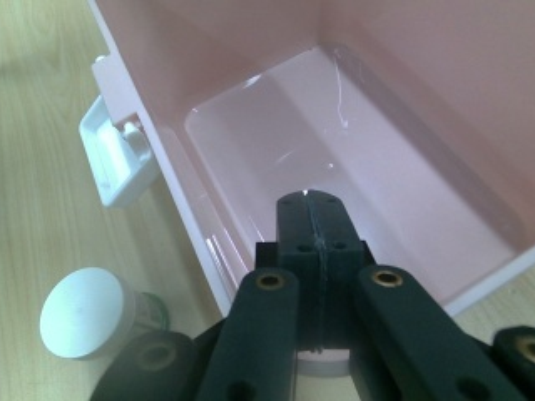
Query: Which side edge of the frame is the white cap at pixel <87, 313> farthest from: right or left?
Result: right
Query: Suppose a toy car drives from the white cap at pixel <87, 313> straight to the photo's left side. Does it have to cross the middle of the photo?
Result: no
